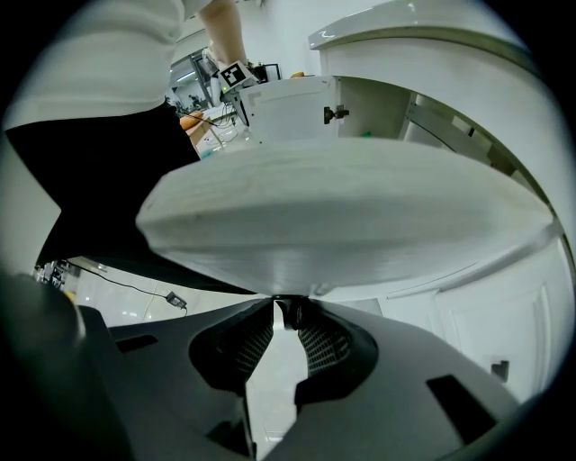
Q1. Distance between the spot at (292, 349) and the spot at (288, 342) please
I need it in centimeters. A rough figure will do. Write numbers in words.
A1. Four centimetres

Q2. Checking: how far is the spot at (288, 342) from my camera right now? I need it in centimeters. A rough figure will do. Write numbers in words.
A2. Fifty centimetres

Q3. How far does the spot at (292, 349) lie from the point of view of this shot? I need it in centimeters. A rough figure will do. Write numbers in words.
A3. Forty-eight centimetres

